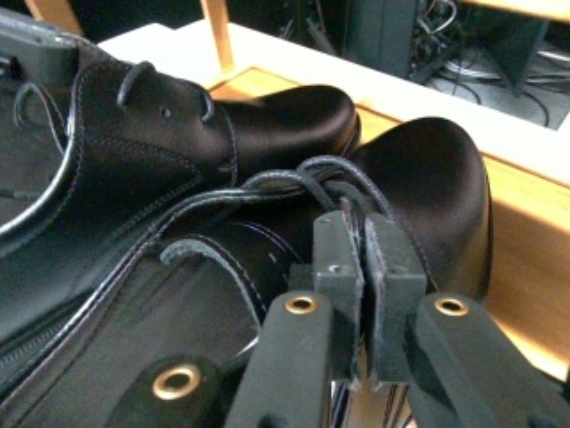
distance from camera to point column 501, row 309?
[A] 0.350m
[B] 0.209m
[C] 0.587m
B
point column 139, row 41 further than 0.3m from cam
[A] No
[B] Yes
B
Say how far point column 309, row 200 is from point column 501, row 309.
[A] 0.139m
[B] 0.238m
A
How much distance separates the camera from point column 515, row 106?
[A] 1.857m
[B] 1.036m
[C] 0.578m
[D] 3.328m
A
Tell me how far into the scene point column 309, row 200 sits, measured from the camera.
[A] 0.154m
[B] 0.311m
A
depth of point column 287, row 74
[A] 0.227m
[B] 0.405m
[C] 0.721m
B
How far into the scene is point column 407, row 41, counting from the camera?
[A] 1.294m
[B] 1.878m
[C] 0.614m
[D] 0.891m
A
